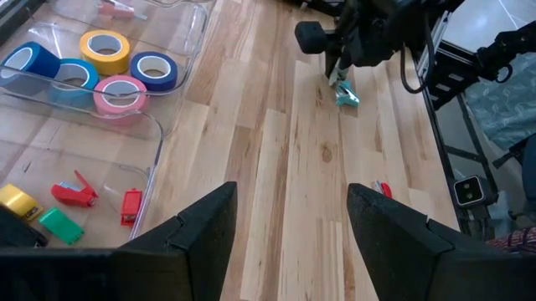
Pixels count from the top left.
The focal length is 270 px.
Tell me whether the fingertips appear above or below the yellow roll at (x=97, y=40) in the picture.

Below.

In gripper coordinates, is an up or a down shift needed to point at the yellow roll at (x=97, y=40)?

up

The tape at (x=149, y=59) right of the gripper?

No.

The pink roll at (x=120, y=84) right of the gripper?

No.

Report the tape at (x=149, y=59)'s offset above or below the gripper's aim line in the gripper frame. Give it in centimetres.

4.9 up

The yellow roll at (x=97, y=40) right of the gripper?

No.

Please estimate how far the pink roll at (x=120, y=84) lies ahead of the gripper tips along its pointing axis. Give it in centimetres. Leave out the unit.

26.5

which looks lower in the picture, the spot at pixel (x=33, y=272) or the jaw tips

The spot at pixel (x=33, y=272).

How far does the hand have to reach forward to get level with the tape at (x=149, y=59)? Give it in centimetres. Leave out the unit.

31.1

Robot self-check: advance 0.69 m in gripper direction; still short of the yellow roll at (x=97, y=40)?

No.

